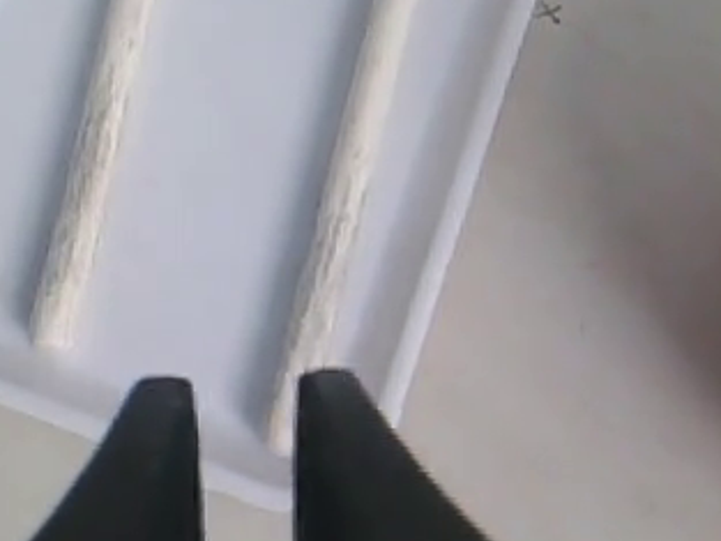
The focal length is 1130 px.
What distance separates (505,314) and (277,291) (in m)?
0.071

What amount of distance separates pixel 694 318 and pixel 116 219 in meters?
0.184

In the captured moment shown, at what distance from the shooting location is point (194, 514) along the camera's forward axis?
0.338 feet

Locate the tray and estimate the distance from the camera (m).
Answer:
(266, 28), 0.386 m

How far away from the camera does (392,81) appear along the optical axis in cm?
37.9

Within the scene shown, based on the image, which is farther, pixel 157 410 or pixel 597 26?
pixel 597 26

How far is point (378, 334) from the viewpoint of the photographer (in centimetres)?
36.0

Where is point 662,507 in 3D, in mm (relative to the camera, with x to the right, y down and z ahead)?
(86, 67, 352)

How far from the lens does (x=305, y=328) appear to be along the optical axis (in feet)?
1.177

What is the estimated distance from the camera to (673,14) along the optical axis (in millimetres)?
387

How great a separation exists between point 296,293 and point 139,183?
6.5 centimetres

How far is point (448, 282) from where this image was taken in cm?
36.7

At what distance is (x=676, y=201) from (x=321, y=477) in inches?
11.66

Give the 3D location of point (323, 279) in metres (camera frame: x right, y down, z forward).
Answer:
(-0.012, 0.003, 0.362)

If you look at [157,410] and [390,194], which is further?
[390,194]

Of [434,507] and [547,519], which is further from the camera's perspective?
[547,519]

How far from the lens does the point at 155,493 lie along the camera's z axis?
0.303 feet

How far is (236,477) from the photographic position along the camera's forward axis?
34.8cm
